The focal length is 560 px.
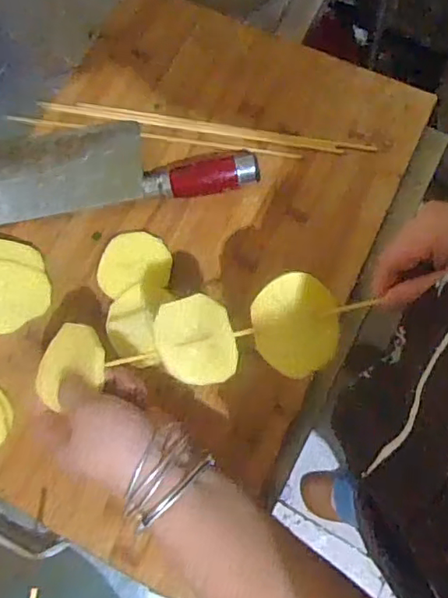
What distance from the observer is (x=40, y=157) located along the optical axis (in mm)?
563

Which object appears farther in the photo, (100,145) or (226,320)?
(100,145)

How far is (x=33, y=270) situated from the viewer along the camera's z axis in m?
0.534

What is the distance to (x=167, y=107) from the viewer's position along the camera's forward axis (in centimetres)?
56.7

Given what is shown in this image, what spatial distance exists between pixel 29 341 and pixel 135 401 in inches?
6.20

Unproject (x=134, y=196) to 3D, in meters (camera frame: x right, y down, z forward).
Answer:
(-0.084, -0.098, 0.533)

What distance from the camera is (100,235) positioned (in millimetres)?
536

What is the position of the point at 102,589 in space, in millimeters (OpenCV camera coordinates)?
(-100, 240, 503)

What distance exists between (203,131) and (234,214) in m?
0.098

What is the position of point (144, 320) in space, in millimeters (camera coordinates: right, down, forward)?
(-69, 18, 507)

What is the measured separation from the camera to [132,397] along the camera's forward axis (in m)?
0.419

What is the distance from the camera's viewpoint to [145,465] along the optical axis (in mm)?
375

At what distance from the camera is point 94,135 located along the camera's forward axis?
1.823 ft

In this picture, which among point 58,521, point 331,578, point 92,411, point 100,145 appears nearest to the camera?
point 331,578

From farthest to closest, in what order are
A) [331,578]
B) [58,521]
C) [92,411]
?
[58,521]
[92,411]
[331,578]

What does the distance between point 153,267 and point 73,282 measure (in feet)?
0.262

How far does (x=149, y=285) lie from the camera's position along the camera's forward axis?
1.679 ft

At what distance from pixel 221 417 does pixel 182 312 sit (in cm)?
12.1

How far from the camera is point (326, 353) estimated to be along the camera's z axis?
380 millimetres

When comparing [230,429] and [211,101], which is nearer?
[230,429]

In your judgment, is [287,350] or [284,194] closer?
[287,350]

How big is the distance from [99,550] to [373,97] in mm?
481

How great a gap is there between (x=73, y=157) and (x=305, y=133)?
0.750 feet
